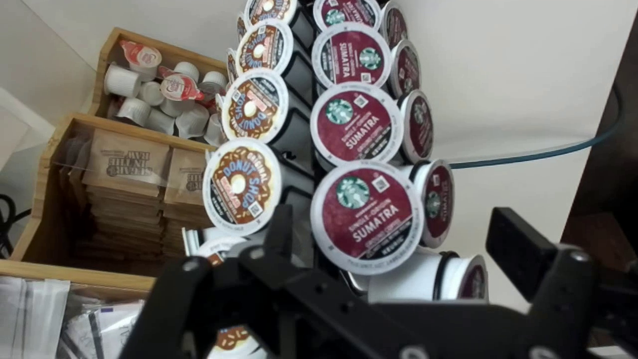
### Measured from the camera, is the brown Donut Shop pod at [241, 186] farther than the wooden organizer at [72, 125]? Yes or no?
no

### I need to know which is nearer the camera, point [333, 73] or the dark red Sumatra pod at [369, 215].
The dark red Sumatra pod at [369, 215].

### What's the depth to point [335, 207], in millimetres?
About 162 mm from the camera.

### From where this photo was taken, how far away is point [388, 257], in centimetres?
About 15.4 cm from the camera.

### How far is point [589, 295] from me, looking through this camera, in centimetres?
It's roughly 9.0 cm from the lens.

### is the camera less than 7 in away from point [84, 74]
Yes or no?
no

